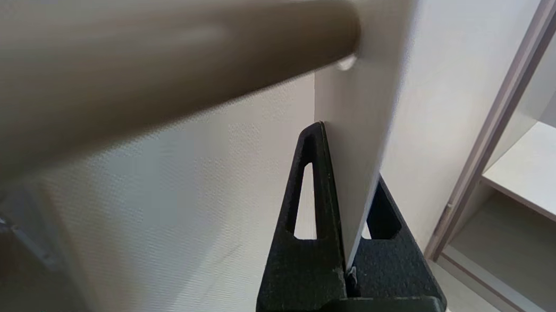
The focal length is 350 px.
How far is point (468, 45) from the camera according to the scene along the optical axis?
0.425 meters

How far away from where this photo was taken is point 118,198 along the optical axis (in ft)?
0.515

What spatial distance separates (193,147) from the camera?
178mm

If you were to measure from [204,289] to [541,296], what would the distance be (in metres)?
1.204

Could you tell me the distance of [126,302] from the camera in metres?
0.190

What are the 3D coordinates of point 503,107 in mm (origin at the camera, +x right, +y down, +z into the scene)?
(503, -109, 738)

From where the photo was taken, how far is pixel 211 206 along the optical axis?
209 millimetres

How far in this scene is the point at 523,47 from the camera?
635 millimetres

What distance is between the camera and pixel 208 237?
0.722 feet

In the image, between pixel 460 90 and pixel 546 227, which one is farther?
pixel 546 227

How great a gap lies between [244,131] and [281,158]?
0.152 feet

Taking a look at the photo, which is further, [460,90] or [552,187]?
[552,187]

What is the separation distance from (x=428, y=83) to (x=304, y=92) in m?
0.233

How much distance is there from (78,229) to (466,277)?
4.027 feet

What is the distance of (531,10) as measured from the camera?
576mm

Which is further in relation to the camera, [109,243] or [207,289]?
[207,289]

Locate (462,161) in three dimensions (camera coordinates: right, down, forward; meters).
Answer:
(0.427, 0.012, 0.776)
